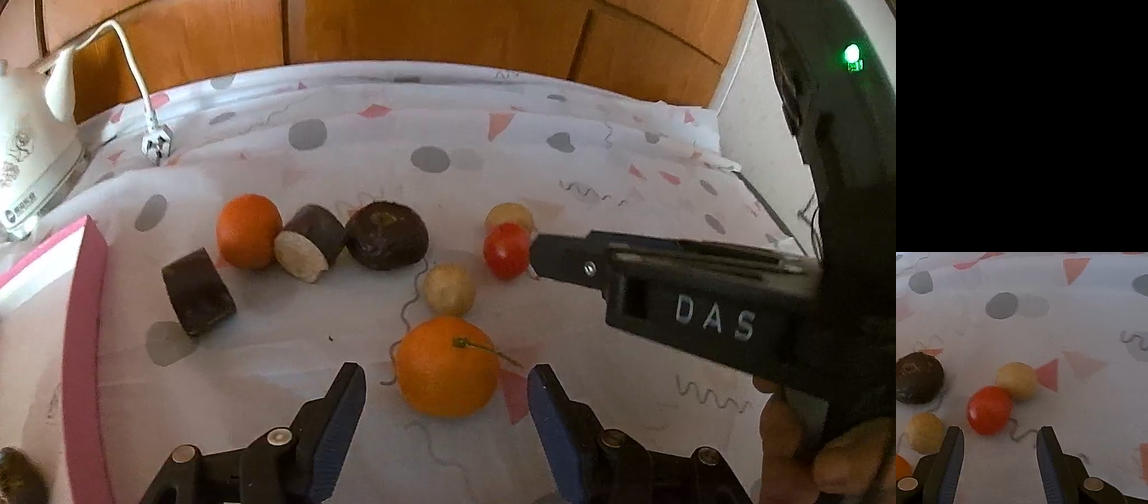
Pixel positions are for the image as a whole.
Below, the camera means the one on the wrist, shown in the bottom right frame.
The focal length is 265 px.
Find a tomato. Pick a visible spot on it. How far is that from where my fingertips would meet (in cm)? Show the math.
Where the fingertips would meet: at (1001, 436), depth ≈ 12.9 cm
Tomato: at (990, 410), depth ≈ 15.3 cm
Forward = object depth − fingertip depth = 15.3 − 12.9 = 2.4 cm
Right of the fingertips ≈ -0.7 cm
Down from the fingertips ≈ -0.9 cm
Distance = √(forward² + right² + down²) = √(2.4² + (-0.7)² + (-0.9)²) = 2.7 cm
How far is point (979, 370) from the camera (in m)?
0.199
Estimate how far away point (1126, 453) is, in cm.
13.7
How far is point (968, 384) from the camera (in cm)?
19.3
